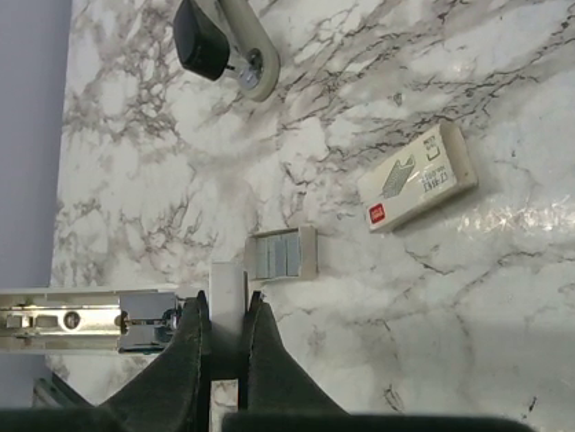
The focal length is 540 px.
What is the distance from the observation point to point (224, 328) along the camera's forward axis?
121 millimetres

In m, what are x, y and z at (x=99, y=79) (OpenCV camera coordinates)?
(-0.228, -0.166, 0.650)

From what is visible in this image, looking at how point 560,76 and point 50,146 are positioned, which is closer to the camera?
point 560,76

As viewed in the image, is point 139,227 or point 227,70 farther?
point 139,227

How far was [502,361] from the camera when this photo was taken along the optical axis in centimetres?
22.5

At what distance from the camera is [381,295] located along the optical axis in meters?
0.279

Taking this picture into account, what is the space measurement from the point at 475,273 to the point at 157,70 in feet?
1.266

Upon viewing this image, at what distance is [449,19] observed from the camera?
10.41 inches

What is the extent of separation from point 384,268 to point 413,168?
0.057m

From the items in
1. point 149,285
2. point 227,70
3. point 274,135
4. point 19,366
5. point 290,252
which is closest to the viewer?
point 290,252

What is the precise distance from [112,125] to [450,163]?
1.514 ft

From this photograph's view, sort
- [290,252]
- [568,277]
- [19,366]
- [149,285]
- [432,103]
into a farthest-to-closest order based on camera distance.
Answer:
[19,366], [149,285], [290,252], [432,103], [568,277]

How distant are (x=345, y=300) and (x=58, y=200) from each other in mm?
575

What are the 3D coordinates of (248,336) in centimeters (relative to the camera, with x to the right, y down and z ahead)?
(-0.9, 2.6, 11.5)

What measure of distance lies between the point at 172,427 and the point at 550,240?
0.626 ft

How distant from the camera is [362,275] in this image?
0.290 m

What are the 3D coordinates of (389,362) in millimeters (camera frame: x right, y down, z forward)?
(51, 73, 270)

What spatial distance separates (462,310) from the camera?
0.242m

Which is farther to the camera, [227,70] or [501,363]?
[227,70]

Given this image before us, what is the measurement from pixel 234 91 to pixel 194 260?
0.444 feet

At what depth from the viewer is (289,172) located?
0.347m

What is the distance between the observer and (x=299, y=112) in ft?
1.132

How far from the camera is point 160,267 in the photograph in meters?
0.479
